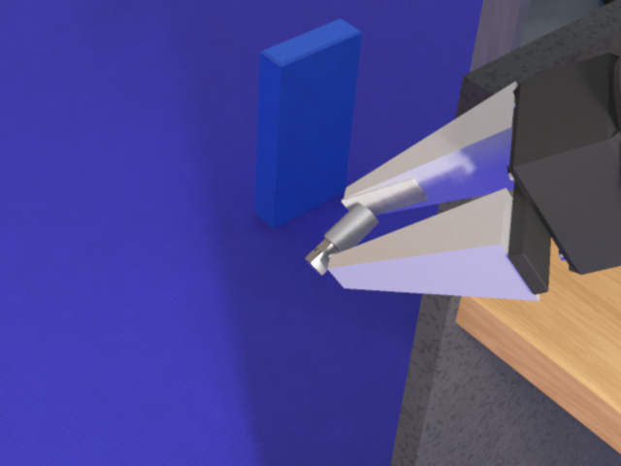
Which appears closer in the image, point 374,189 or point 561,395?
point 374,189

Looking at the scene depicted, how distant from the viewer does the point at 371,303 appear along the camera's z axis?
5.654 ft

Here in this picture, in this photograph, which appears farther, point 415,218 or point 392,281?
point 415,218

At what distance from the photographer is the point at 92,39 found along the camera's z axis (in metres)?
2.255

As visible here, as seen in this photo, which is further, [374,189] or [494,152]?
[374,189]

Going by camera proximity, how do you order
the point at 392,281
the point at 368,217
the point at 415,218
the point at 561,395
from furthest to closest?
the point at 415,218, the point at 561,395, the point at 368,217, the point at 392,281

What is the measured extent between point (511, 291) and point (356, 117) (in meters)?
1.746

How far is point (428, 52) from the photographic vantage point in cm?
229.4

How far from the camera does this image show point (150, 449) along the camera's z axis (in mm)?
1485

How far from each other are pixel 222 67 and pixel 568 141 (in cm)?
190.4

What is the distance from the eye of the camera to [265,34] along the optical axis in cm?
231.0

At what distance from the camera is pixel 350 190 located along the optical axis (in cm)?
43.7

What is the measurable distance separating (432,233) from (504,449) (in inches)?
18.62

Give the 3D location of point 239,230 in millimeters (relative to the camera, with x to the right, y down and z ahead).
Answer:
(-125, -4, 1835)

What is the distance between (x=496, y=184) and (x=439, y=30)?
2010 millimetres

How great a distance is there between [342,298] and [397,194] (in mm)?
1306

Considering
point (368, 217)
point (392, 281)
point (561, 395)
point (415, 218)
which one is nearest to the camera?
point (392, 281)

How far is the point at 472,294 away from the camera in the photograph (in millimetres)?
385

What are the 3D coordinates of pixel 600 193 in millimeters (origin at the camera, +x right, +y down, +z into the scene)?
(98, -13, 355)

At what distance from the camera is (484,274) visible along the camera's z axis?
1.218ft

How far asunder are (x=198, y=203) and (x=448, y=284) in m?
1.518

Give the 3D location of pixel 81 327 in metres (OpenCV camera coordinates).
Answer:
(-0.360, 0.148, 1.647)

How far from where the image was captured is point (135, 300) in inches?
66.81
